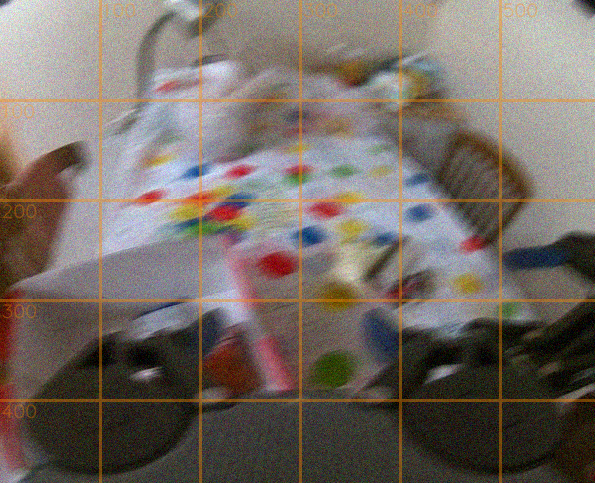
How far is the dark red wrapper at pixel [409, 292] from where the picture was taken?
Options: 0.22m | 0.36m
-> 0.36m
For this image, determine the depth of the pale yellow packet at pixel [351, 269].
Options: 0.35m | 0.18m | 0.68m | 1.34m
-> 0.35m
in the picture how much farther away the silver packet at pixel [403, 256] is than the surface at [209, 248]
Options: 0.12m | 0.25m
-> 0.12m
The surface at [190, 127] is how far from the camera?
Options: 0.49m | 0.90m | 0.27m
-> 0.49m
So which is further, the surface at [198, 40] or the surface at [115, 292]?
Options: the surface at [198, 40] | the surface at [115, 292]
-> the surface at [198, 40]
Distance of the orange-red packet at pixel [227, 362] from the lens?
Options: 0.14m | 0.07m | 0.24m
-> 0.24m
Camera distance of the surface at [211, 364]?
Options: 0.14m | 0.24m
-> 0.24m
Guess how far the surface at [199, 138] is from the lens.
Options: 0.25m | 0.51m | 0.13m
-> 0.51m
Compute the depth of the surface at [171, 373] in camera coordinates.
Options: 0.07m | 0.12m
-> 0.07m
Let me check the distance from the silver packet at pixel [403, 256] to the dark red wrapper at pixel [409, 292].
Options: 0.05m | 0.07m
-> 0.07m
